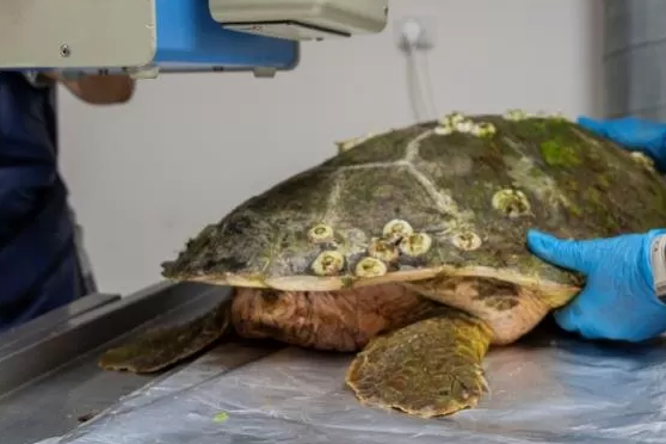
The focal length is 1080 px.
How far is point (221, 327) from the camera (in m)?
0.869
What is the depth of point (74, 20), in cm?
60.9
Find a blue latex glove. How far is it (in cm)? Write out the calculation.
Location: (609, 287)
Opposite edges: (532, 229), (663, 332)
Span in pixels = √((663 − 532)² + (332 − 229)²) = 167 px
Actual span ≈ 12.5 cm
Distance from the camera = focal length × actual span / span in pixels = 1080 × 12.5 / 167 = 80.8 cm
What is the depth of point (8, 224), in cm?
119.5
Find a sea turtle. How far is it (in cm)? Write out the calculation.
Location: (414, 253)
Opposite edges: (102, 361), (659, 176)
Span in pixels = √((659 − 102)² + (361 − 176)²) = 587 px
Actual span ≈ 46.4 cm
Distance from the camera = focal length × actual span / span in pixels = 1080 × 46.4 / 587 = 85.4 cm
